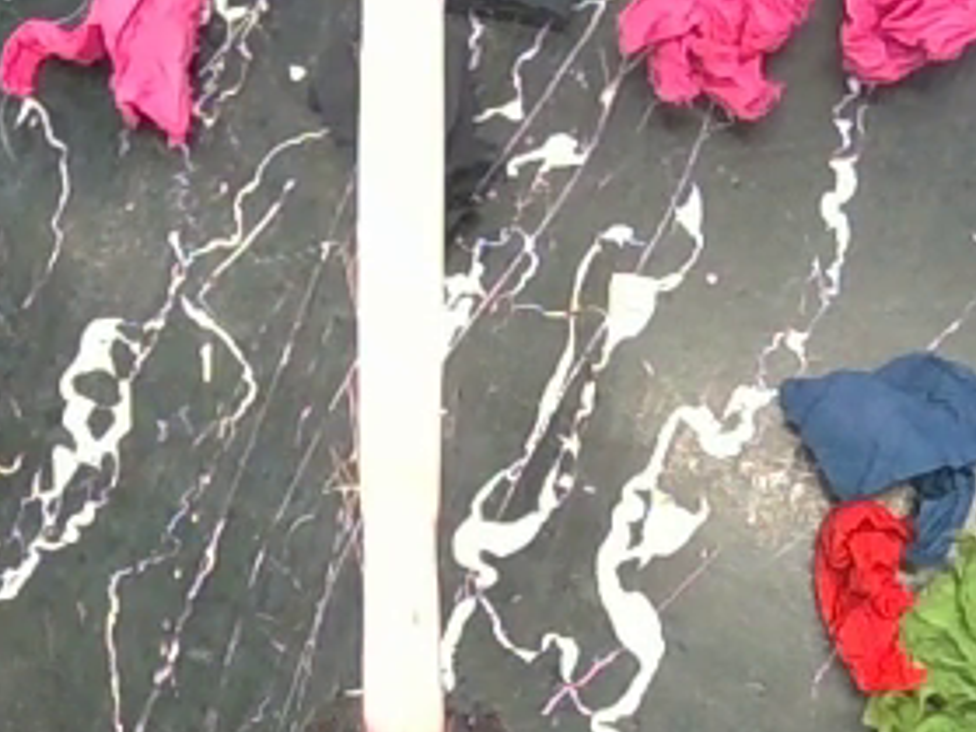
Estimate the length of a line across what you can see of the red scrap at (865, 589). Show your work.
Actual size ≈ 4.8 cm
Edge pixels: (857, 501), (876, 693)
Apparent size = √((876 − 857)² + (693 − 501)²) = 193 px
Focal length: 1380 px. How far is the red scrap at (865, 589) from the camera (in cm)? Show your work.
Distance from the camera = focal length × actual size / apparent size = 1380 × 4.8 / 193 = 34.3 cm
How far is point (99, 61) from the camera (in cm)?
41.9
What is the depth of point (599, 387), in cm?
37.8
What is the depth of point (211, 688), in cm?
39.9
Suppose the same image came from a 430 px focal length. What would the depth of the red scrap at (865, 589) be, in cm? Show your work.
Distance from the camera = focal length × actual size / apparent size = 430 × 4.8 / 193 = 10.7 cm
